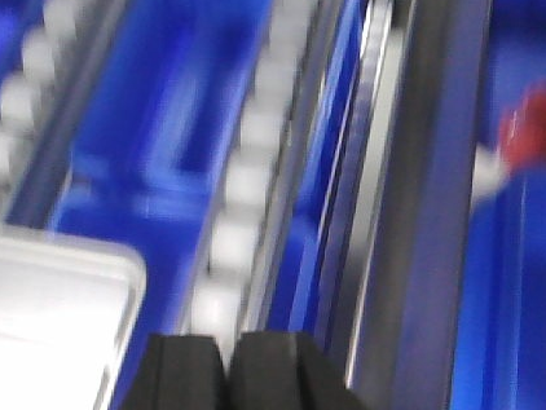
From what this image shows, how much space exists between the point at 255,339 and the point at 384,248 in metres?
0.193

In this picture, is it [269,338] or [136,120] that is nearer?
[269,338]

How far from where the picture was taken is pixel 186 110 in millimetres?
936

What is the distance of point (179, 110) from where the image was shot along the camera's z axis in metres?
0.935

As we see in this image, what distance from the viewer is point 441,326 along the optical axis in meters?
0.279

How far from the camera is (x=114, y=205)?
2.666ft

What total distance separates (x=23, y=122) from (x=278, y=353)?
29.9cm

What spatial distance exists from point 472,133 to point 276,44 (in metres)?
0.123

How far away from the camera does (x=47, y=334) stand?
0.290 metres

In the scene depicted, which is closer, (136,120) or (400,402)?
(400,402)

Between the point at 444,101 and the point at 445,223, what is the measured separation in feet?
0.331

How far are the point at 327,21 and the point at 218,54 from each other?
0.597 metres

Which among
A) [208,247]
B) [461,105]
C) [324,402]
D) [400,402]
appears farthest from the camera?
[461,105]

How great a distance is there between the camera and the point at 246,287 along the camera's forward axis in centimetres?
31.1

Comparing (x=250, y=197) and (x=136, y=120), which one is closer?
(x=250, y=197)

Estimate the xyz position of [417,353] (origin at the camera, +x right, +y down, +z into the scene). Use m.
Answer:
(0.059, 0.061, 0.273)

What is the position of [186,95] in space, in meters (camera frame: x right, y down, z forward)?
(-0.127, -0.162, 0.944)

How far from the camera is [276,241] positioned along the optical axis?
32.3cm

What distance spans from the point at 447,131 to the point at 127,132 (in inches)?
24.46

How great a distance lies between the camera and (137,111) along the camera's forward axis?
910 millimetres

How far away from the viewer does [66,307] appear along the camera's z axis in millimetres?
297

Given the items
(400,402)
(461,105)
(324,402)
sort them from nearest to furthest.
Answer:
(324,402)
(400,402)
(461,105)

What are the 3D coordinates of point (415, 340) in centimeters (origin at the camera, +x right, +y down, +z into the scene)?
(5.9, 5.7, 27.6)
